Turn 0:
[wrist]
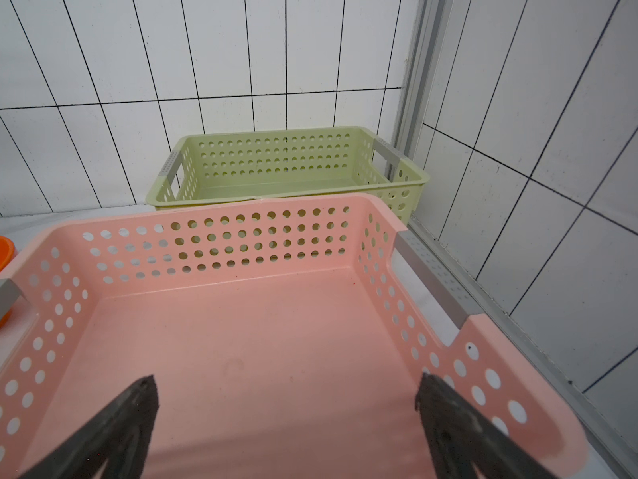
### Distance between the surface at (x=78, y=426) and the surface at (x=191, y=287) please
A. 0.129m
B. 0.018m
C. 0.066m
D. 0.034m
A. 0.129m

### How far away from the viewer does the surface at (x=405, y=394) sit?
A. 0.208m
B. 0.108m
A. 0.208m

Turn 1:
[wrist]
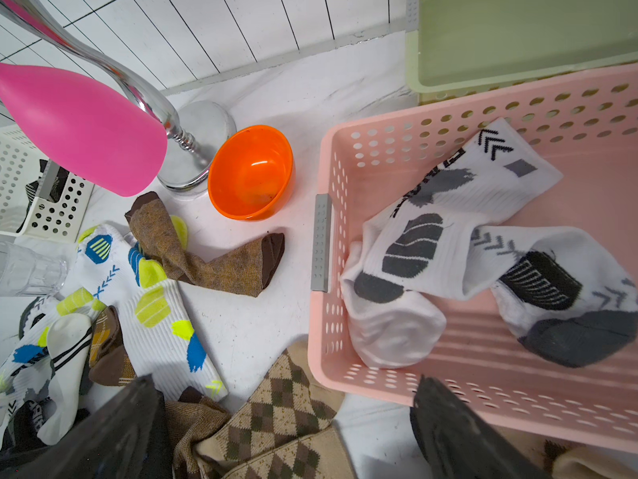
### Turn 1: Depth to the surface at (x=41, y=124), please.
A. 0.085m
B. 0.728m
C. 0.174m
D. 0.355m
C. 0.174m

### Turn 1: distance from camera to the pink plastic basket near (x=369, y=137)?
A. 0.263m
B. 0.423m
A. 0.263m

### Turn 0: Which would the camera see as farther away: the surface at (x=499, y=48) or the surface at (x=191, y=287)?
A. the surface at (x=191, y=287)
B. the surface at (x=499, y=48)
B. the surface at (x=499, y=48)

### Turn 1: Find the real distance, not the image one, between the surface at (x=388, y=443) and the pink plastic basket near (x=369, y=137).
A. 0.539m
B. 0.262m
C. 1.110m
B. 0.262m

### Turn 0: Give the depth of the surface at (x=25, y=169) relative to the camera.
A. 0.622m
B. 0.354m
B. 0.354m

